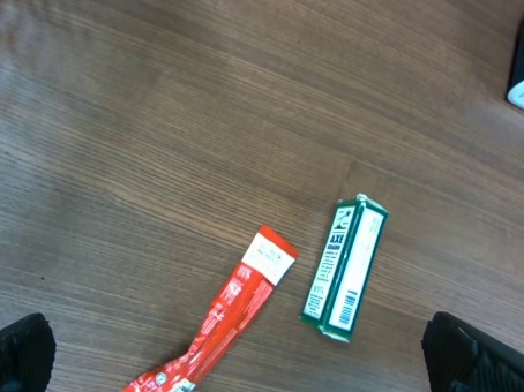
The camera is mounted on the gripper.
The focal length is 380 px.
fingertip offset to the red packet at pixel (159, 390) (meters; count right and up and forward as positive): -0.05, -0.14, 0.09
L/R of the narrow green box at pixel (357, 228) w.r.t. gripper: right
TCP approach distance the narrow green box at pixel (357, 228) (meters): 0.16
